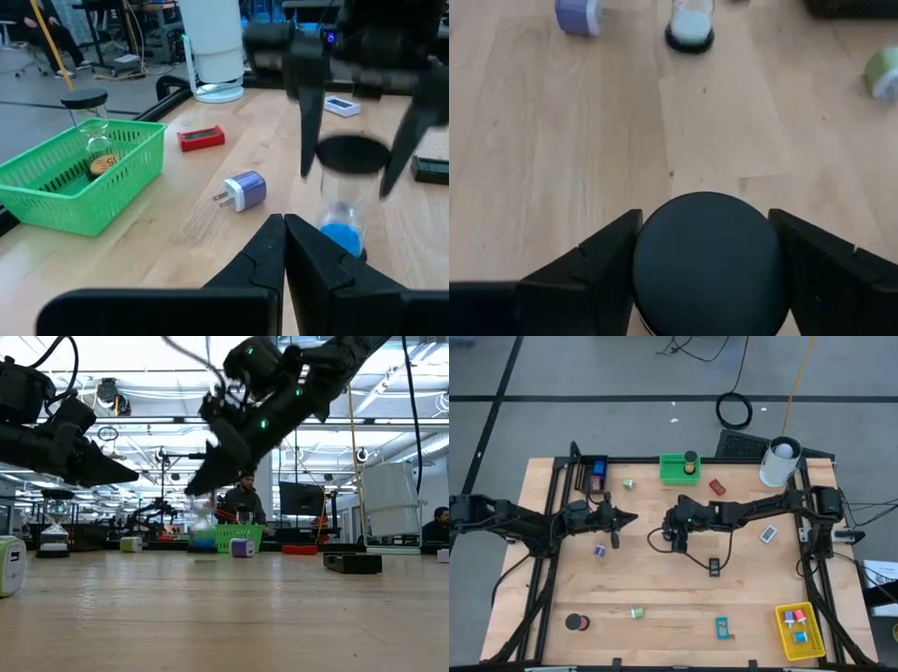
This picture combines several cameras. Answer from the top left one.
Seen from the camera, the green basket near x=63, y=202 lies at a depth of 25.5 cm.
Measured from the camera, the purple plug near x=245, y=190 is 29.0 cm away.
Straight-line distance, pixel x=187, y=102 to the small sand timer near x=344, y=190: 47.1 cm.
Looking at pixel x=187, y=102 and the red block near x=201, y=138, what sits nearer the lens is the red block near x=201, y=138.
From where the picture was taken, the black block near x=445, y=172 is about 30.7 cm away.
